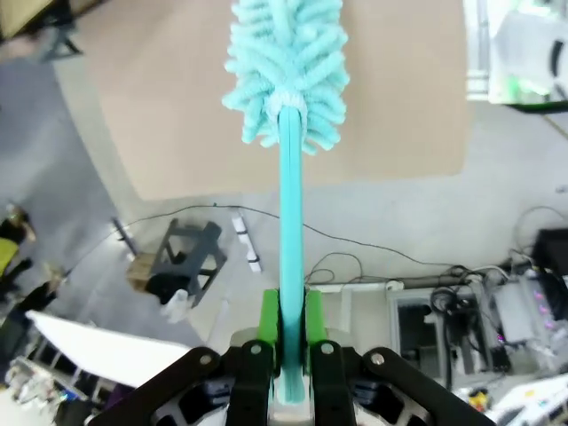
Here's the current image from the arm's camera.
What's the z-distance of the spot at x=415, y=92 from the camera?
Options: 25 inches | 16 inches
16 inches
What's the z-distance of the spot at x=432, y=61 from the camera?
Options: 26 inches | 15 inches | 46 inches | 8 inches
15 inches
The spot at x=285, y=141 further away than the spot at x=551, y=294?
Options: No | Yes
No
Of the spot at x=136, y=118 and the spot at x=313, y=280, which lies nearer to the camera?
Options: the spot at x=313, y=280 | the spot at x=136, y=118
the spot at x=136, y=118
How far away from the viewer does the spot at x=495, y=280 sit?
Options: 31 inches | 135 inches | 281 inches | 65 inches
65 inches
I need the actual distance from the spot at x=285, y=141 to the spot at x=136, y=118, not the on-screen one.
Options: 4 inches | 9 inches | 18 inches
18 inches
